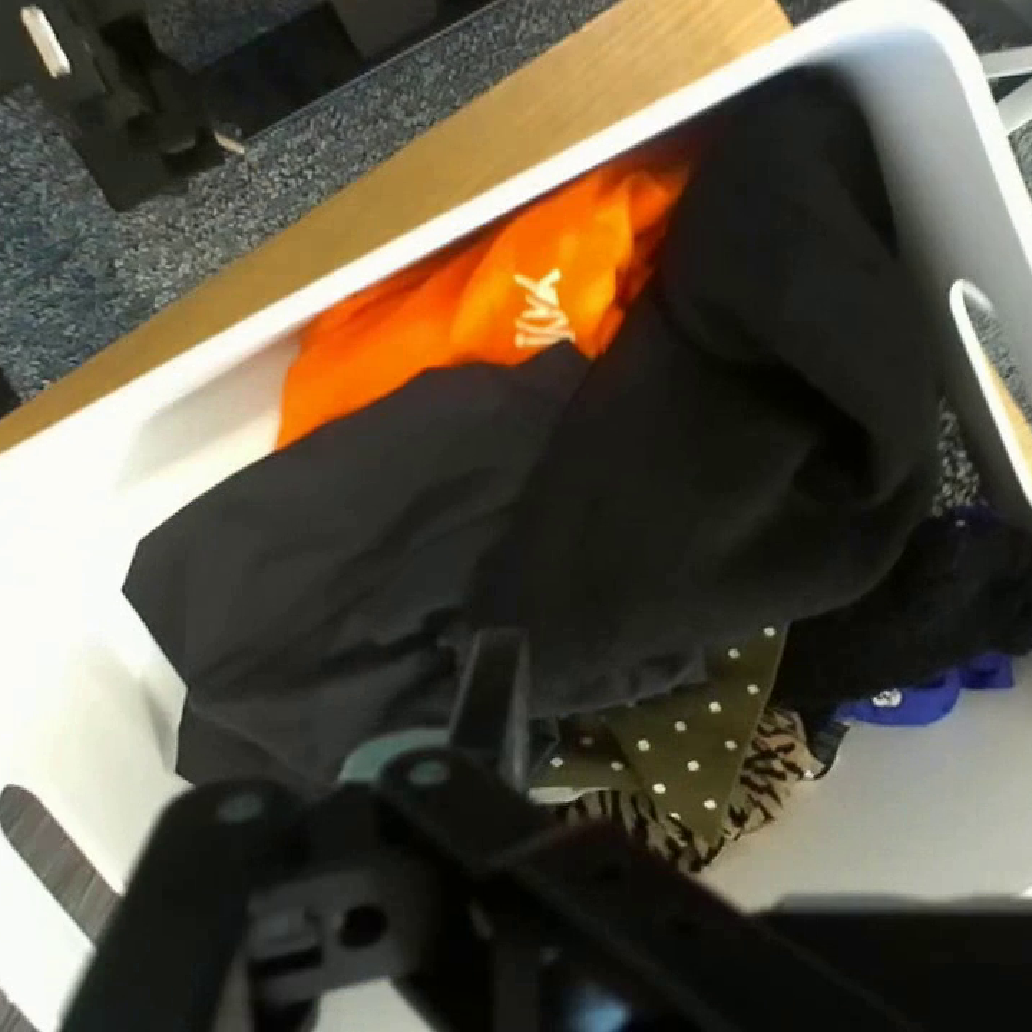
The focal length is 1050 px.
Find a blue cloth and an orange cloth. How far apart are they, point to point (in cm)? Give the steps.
Blue cloth: at (926, 698), depth ~ 44.2 cm
Orange cloth: at (495, 300), depth ~ 38.9 cm
Offset in the image plane ~ 23.5 cm
Depth offset = 44.2 - 38.9 = 5.3 cm
Total distance = sqrt(offset in the image plane**2 + depth offset**2) = sqrt(23.5**2 + 5.3**2) = 24.1 cm
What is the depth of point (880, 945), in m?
0.091
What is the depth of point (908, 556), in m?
0.380
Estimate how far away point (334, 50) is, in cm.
103.0
